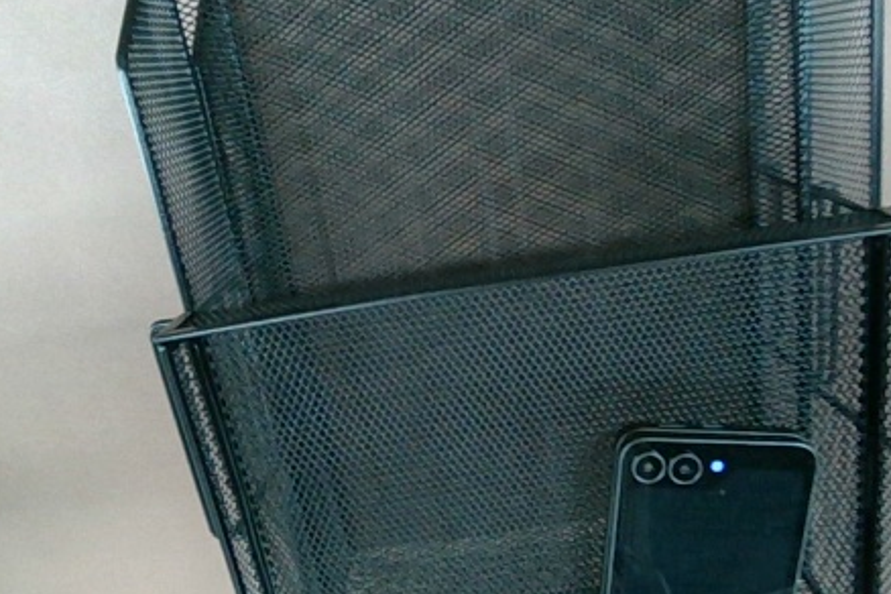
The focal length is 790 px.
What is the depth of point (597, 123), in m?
0.38
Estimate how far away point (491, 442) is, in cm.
43.2
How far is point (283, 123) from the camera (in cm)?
38.0
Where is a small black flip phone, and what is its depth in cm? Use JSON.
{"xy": [710, 529], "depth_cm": 29.0}
